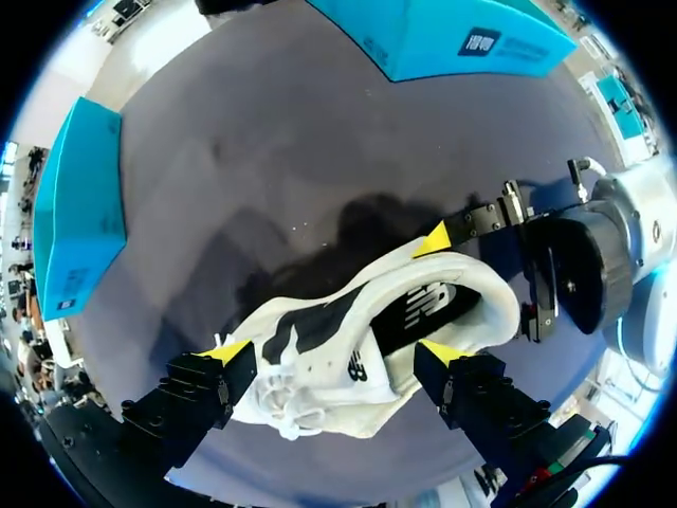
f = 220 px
Judging by depth only, is point 190,173 nearer to the viewer than the shoe at 350,360?
=> no
For the log: distance between the shoe at 350,360 and point 291,414? (in centimetres) No need to be exact.
=> 6
Please compute the straight-line distance between point 303,242 and point 473,423. (in centimetres) No need to be exact.
=> 19
For this image, determine the depth of point 473,423. (in centimetres) No need to be exact.
=> 5
Which has the larger depth value, point 250,142 or point 291,414?
=> point 250,142
dist point 432,223 to point 250,142? (in centimetres) No need to be exact.
=> 21
